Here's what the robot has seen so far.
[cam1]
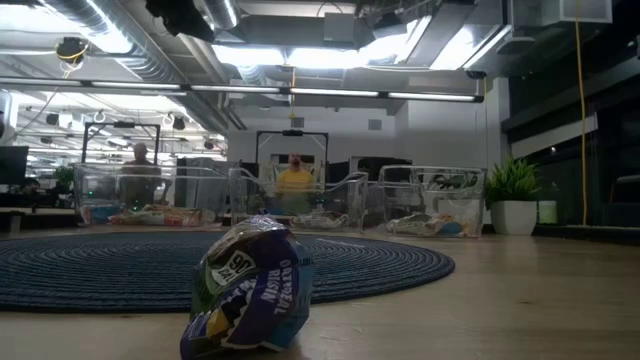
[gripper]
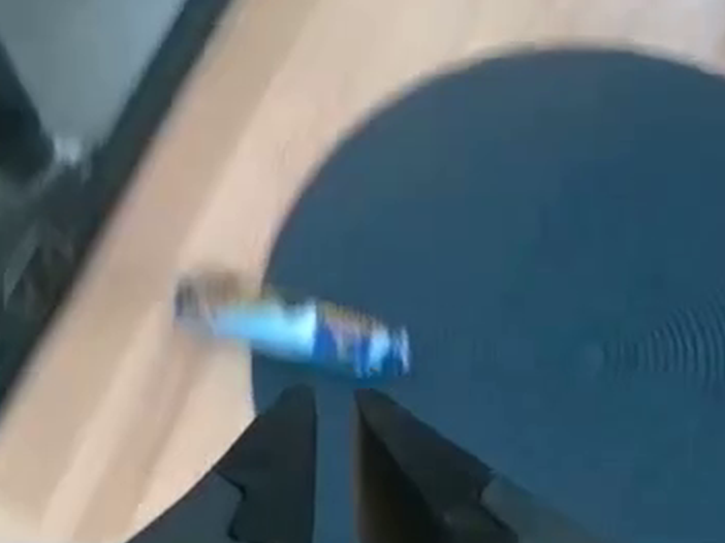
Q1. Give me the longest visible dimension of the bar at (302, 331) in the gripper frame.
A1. 13.4 centimeters.

